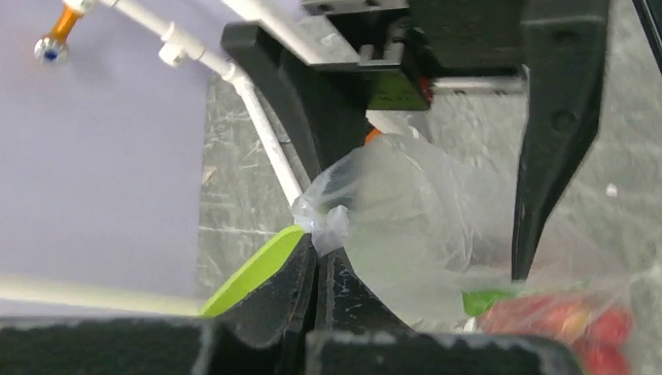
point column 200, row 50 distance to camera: 74.4cm.
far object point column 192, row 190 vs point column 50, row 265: Point column 192, row 190.
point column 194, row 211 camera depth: 81.0cm.
